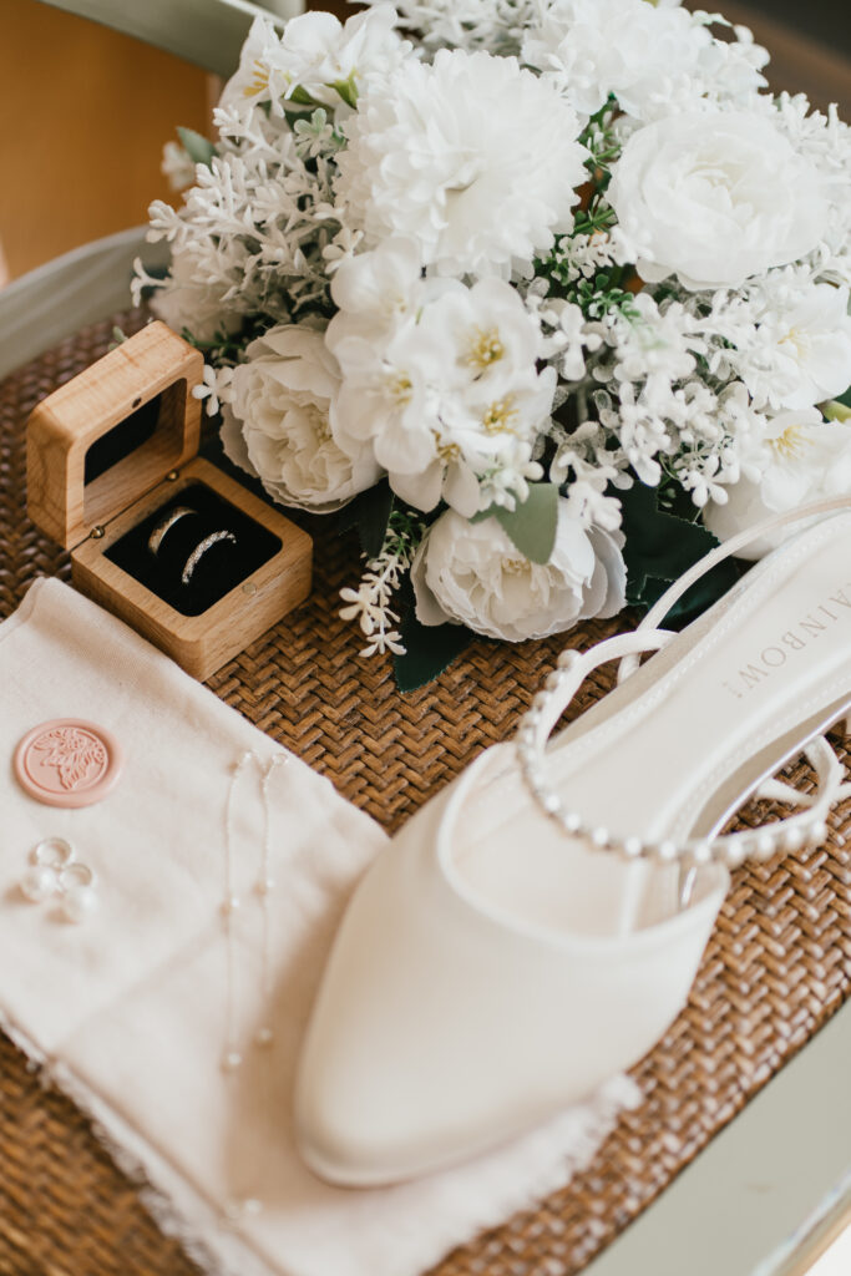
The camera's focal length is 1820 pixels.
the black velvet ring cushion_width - 41 millimetres.
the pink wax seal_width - 25 millimetres.
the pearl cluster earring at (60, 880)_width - 14 millimetres.
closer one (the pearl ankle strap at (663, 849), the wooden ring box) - The pearl ankle strap.
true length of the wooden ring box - 76 millimetres.
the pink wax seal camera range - 420 millimetres.
